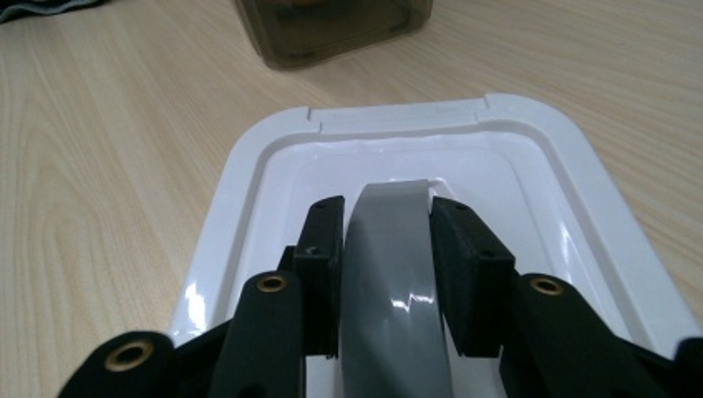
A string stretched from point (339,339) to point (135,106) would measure 22 cm.
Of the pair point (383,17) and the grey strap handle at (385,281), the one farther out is point (383,17).
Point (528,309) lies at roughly 6 cm from the camera.
